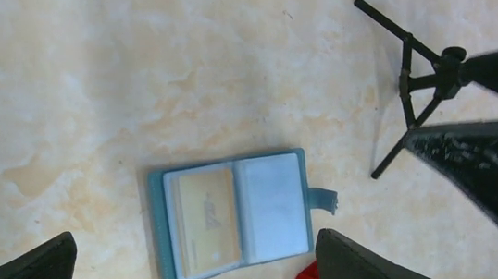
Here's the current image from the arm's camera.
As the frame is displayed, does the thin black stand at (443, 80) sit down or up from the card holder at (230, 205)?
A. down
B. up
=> B. up
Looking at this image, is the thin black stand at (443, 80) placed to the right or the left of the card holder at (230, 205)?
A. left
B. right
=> B. right
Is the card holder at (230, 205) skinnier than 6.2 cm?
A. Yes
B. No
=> B. No
